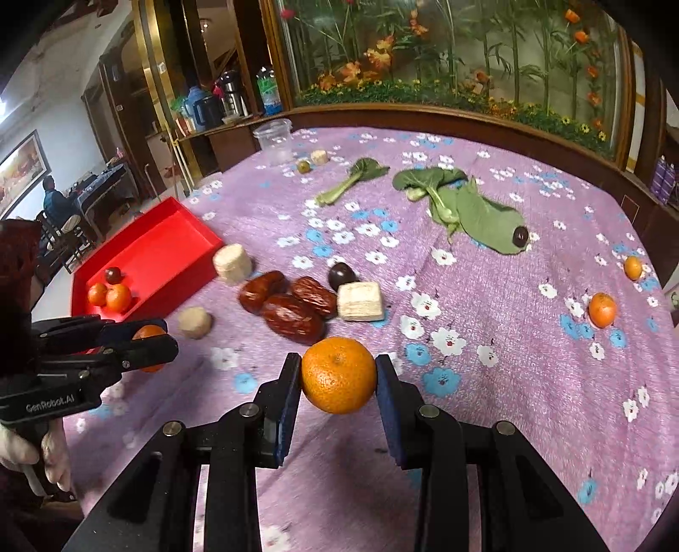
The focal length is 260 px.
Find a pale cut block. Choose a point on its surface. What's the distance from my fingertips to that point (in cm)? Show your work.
Where the fingertips would meet: at (337, 364), depth ≈ 12.9 cm
Pale cut block: at (359, 299), depth ≈ 18.8 cm
Ahead = object depth − fingertip depth = 18.8 − 12.9 = 5.9 cm
Right of the fingertips ≈ 1.6 cm
Down from the fingertips ≈ -3.1 cm
Distance = √(ahead² + right² + down²) = √(5.9² + 1.6² + (-3.1)²) = 6.9 cm
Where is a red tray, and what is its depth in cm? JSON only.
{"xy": [164, 252], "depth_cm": 31.4}
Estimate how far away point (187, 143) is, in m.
1.61
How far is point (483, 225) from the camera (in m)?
0.26
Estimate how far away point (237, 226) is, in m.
0.33
